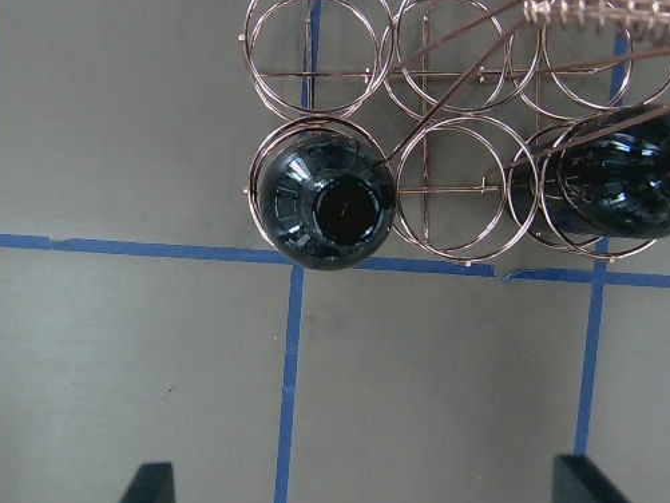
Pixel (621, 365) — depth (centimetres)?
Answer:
Roughly 50.2 centimeters.
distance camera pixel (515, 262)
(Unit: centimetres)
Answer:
Roughly 48.7 centimeters.
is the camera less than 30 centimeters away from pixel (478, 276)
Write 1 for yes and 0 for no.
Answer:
0
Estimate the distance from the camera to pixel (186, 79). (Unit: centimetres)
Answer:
Roughly 45.8 centimeters.
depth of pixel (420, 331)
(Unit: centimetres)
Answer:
Roughly 48.9 centimeters.
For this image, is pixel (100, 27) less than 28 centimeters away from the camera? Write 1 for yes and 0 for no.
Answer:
0
